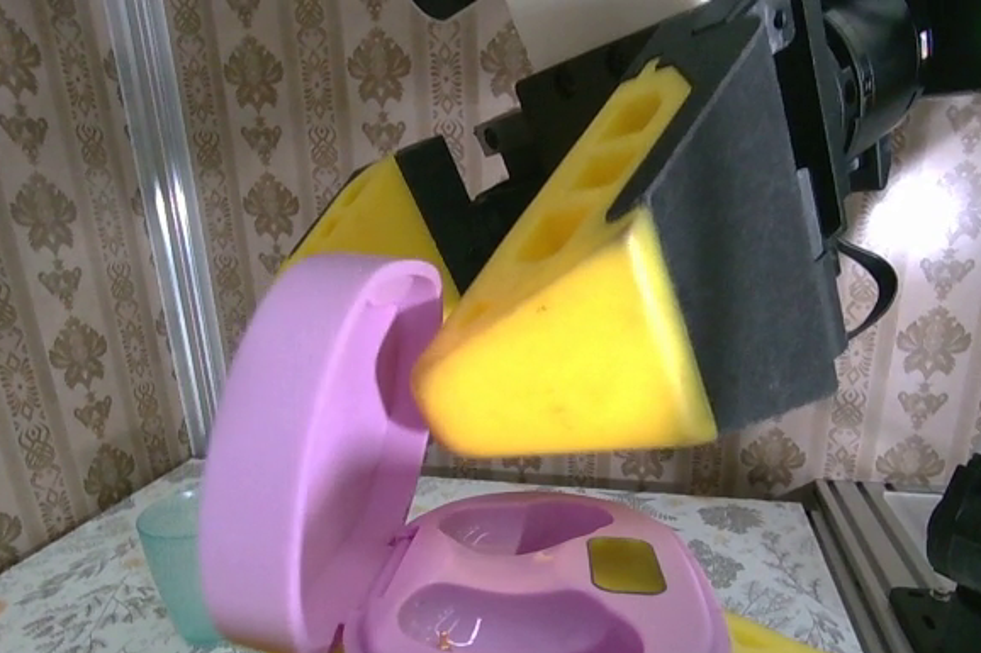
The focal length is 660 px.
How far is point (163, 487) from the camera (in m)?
0.728
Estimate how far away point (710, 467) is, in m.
0.742
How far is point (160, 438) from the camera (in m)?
0.774
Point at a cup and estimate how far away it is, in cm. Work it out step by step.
Location: (177, 560)
Endpoints: (166, 496), (187, 641)
Span in pixels = sqrt((187 - 166)**2 + (641 - 496)**2) = 147 px
Physical span ~ 10.5 cm
Depth = focal length * physical span / span in pixels = 660 * 10.5 / 147 = 47.1 cm
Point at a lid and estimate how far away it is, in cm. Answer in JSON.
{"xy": [304, 458], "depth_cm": 6.2}
